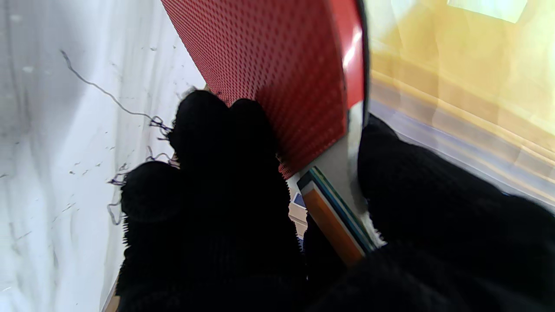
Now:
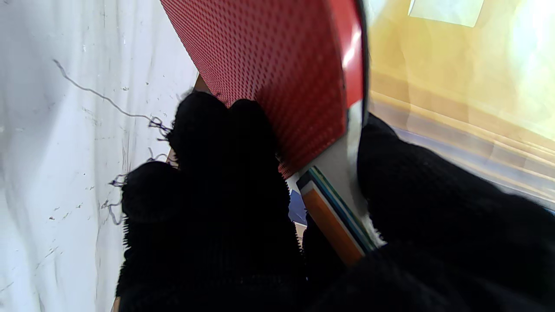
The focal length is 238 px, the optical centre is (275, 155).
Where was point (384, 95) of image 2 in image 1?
[412, 88]
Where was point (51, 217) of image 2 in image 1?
[71, 172]
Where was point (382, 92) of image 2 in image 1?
[411, 84]
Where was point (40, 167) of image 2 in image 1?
[65, 116]
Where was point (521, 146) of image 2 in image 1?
[550, 154]
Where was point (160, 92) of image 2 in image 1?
[186, 58]
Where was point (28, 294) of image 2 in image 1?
[44, 246]
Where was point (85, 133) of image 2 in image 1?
[111, 88]
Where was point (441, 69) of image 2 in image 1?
[475, 65]
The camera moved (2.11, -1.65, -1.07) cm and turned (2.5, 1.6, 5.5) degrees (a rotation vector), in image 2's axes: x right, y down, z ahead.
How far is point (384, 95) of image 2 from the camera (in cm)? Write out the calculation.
In image 1: (412, 88)
Lens distortion: small
Without the rotation = (412, 88) rotated by (-2.5, -1.6, -5.5) degrees = (395, 88)
Parallax in x = 395 - 384 = 11 px
Pixels from centre = 395 - 275 = 120 px
Depth = (focal length · move right - pixels from centre · move ahead) / parallax = (238 · 2.11 - 120 · (-1.07)) / 11 = (502.18 - (-128.4)) / 11 = 630.58 / 11 = 57.3 cm
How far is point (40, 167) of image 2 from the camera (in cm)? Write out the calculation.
In image 1: (65, 116)
Lens distortion: small
Without the rotation = (65, 116) rotated by (-2.5, -1.6, -5.5) degrees = (51, 147)
Parallax in y = 147 - 167 = -20 px
Pixels from centre = 147 - 155 = -8 px
Depth = (focal length · move down - pixels from centre · move ahead) / parallax = (238 · (-1.65) - (-8) · (-1.07)) / (-20) = (-392.7 - 8.56) / (-20) = -401.26 / (-20) = 20.1 cm
